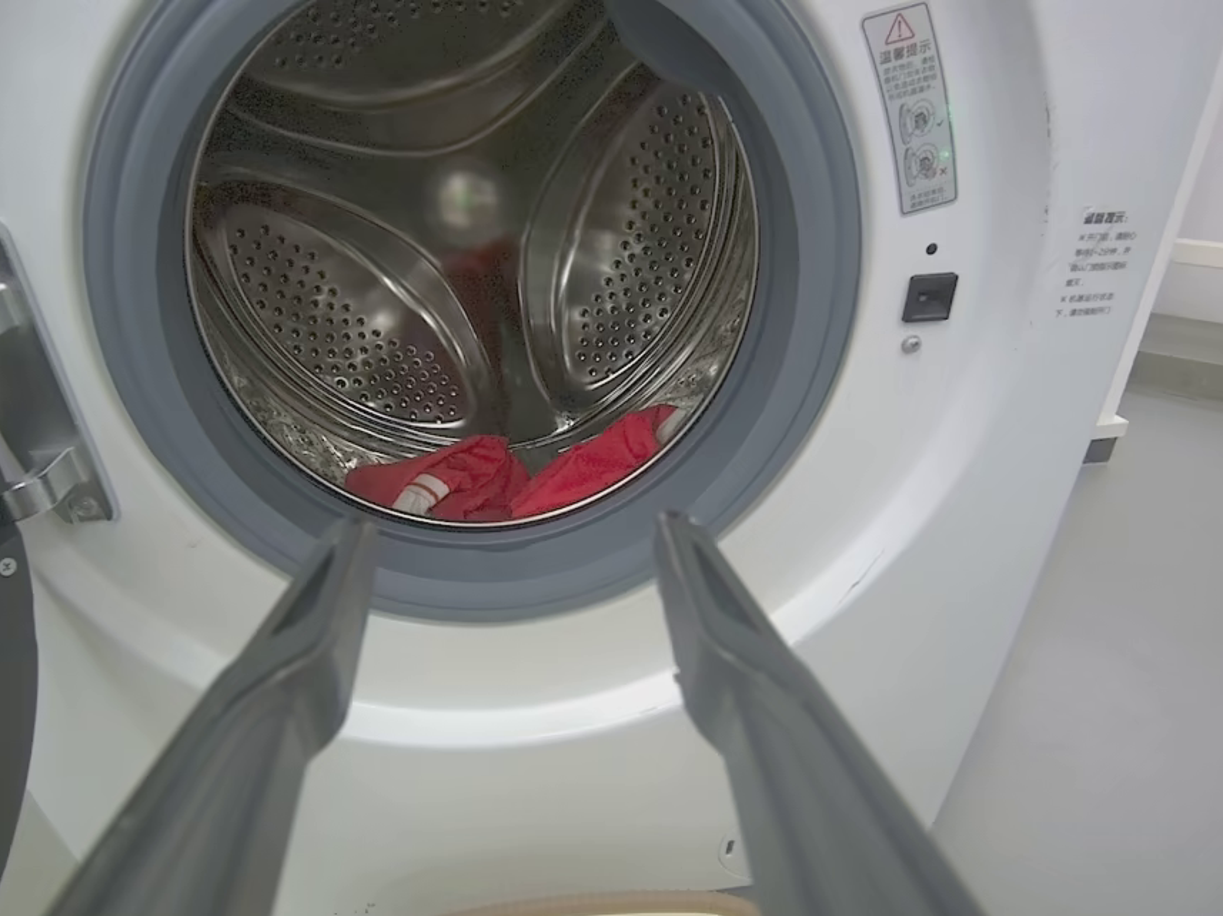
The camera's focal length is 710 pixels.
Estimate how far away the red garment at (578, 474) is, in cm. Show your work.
Actual size ≈ 12.9 cm
Endpoints: (511, 516), (664, 422)
Apparent size = √((664 − 511)² + (516 − 422)²) = 180 px
Distance = focal length × actual size / apparent size = 710 × 12.9 / 180 = 50.9 cm
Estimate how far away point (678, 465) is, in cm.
43.0
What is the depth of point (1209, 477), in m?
1.025
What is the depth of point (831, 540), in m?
0.401
